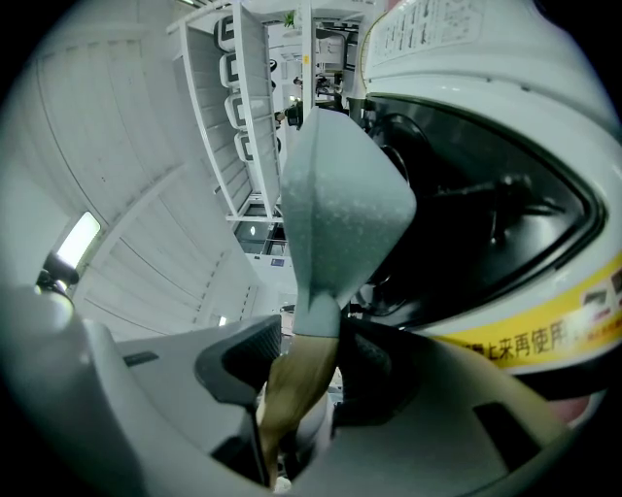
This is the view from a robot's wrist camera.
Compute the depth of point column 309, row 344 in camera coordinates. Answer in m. 0.07
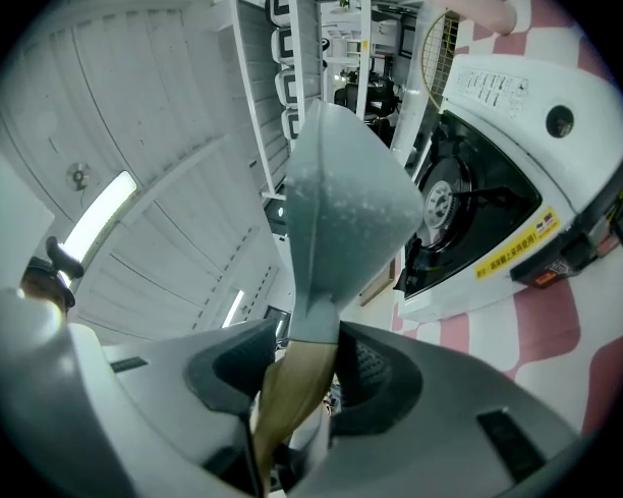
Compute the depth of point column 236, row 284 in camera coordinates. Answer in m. 3.06
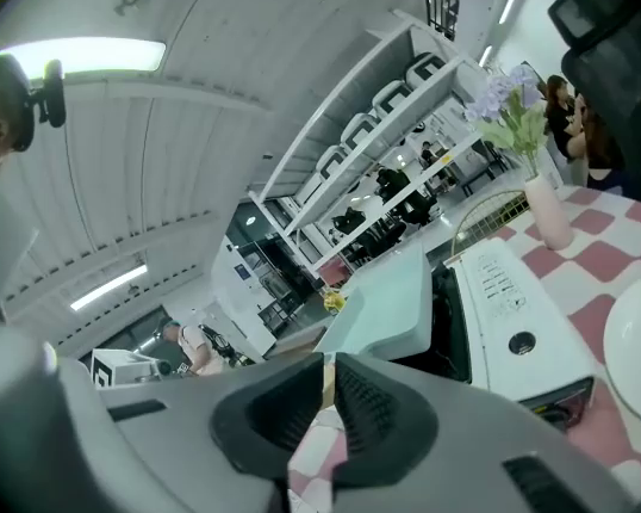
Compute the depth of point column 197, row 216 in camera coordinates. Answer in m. 2.75
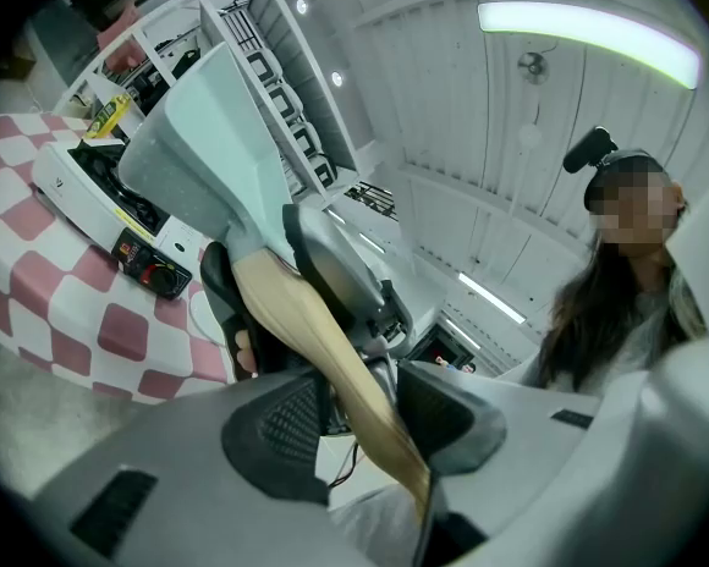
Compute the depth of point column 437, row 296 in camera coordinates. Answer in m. 4.37
